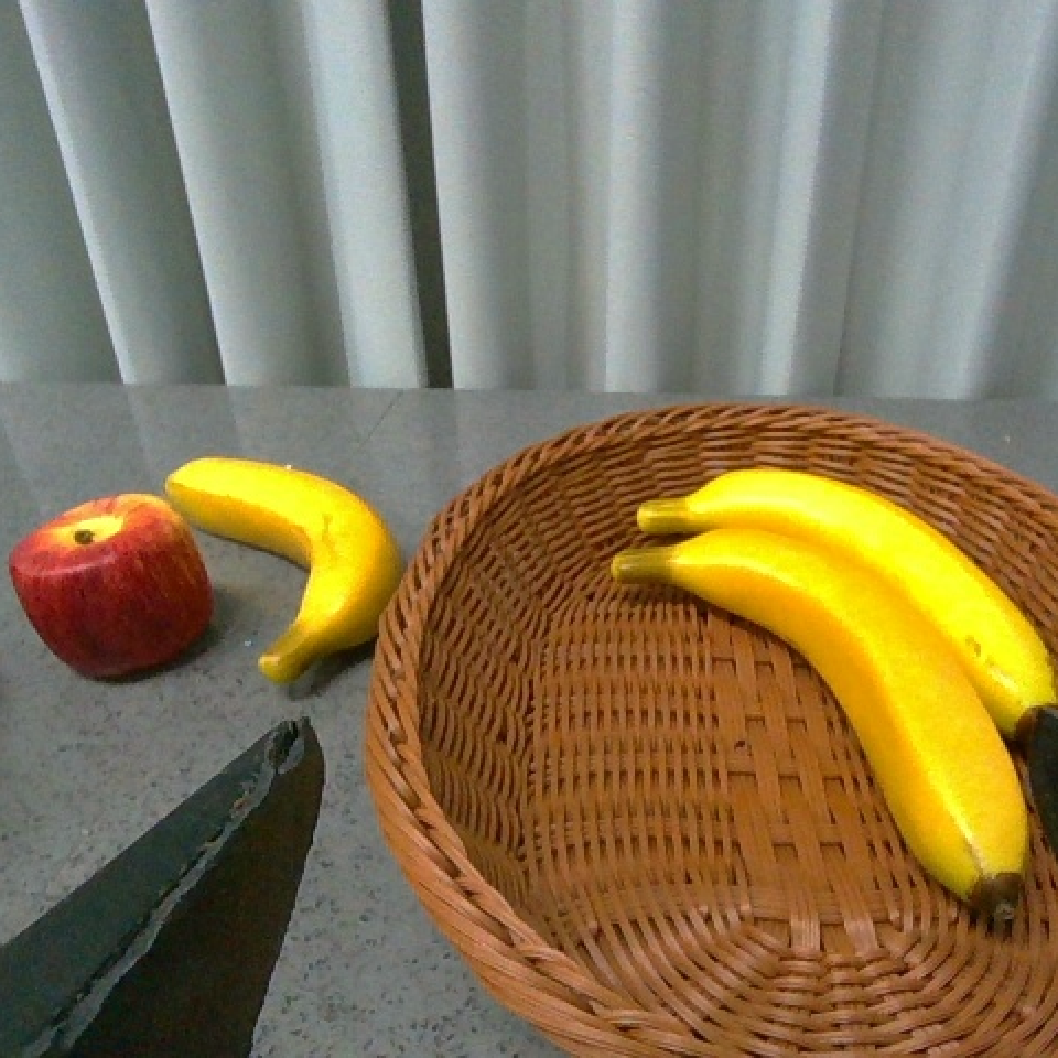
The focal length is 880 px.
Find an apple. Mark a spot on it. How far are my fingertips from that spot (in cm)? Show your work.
Where the fingertips would meet: pixel (647, 737), depth ~ 10.0 cm
Apple: pixel (109, 578), depth ~ 33.0 cm
Forward = object depth - fingertip depth = 33.0 - 10.0 = 23.0 cm
Right of the fingertips ~ -18.5 cm
Down from the fingertips ~ -0.8 cm
Distance = sqrt(forward**2 + right**2 + down**2) = sqrt(23.0**2 + (-18.5)**2 + (-0.8)**2) = 29.5 cm
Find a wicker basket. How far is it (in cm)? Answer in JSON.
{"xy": [633, 810], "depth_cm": 27.9}
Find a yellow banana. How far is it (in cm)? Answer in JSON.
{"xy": [986, 629], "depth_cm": 30.6}
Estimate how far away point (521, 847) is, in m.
0.26
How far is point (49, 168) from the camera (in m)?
0.62
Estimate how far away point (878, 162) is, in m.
0.59
